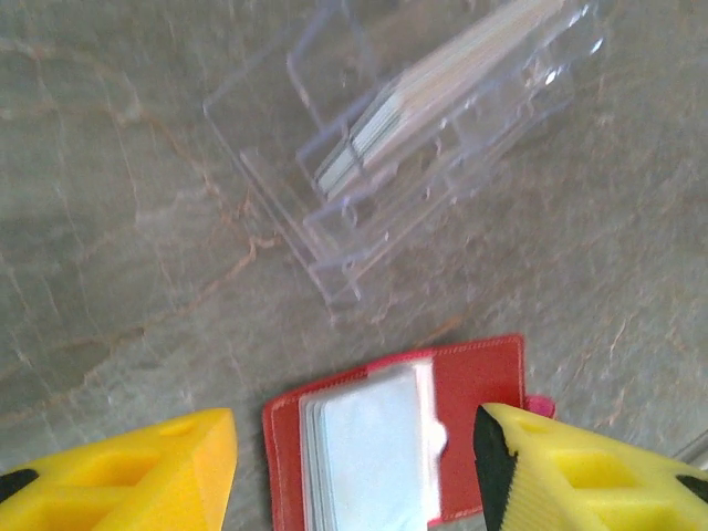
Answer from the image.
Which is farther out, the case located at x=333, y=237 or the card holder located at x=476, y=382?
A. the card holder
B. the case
A

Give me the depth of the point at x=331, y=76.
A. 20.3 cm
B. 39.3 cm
A

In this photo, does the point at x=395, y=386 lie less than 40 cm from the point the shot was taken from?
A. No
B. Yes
B

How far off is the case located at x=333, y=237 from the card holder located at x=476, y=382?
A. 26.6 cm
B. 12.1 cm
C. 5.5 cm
B

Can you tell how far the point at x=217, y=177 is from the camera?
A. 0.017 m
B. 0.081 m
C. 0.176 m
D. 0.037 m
C

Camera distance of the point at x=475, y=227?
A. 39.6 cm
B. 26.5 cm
B

